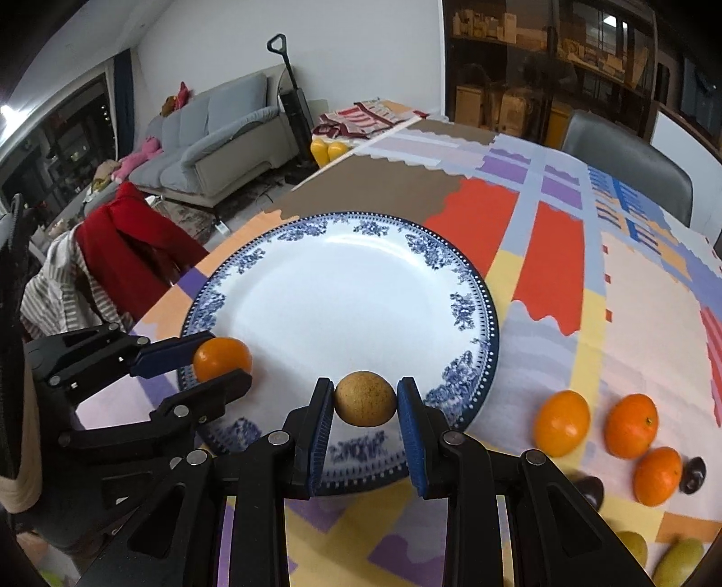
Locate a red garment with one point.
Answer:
[127, 244]

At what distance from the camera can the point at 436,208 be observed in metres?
0.257

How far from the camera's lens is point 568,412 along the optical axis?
0.107 metres

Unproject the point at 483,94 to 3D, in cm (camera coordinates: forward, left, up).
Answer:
(82.6, -49.8, 91.4)

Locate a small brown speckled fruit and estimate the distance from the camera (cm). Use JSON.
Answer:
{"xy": [364, 398], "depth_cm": 11.5}

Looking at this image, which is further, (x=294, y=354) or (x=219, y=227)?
(x=219, y=227)

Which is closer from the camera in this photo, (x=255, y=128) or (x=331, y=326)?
(x=331, y=326)

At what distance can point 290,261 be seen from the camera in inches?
8.66

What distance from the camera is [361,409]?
0.376 feet

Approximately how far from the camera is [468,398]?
133 mm

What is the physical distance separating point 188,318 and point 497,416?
21.9 cm

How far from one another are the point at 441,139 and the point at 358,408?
43.8 cm

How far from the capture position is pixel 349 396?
117mm

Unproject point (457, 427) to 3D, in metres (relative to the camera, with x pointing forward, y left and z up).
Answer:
(0.124, -0.046, -0.057)

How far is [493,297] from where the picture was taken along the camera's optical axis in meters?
0.186

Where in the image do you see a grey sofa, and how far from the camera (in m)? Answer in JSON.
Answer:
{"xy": [212, 136], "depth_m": 1.192}

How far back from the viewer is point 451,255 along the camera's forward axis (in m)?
0.198

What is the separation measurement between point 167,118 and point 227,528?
3.753 meters

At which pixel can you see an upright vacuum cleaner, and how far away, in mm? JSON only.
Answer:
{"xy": [291, 97], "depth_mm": 1293}

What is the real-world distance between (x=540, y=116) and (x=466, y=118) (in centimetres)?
34.2

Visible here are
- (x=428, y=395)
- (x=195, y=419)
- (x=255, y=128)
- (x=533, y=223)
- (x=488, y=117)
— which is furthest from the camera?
(x=255, y=128)
